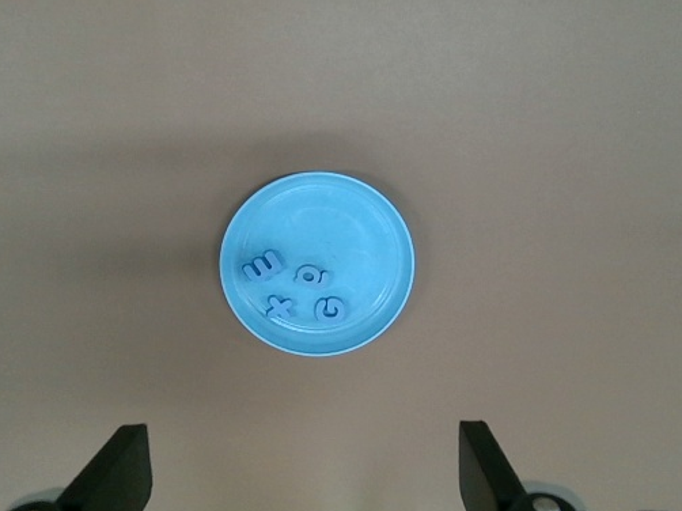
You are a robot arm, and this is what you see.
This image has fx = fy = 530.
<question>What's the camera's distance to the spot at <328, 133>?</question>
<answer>The spot at <328, 133> sits about 51.8 centimetres away.</answer>
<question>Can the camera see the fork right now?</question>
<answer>no</answer>
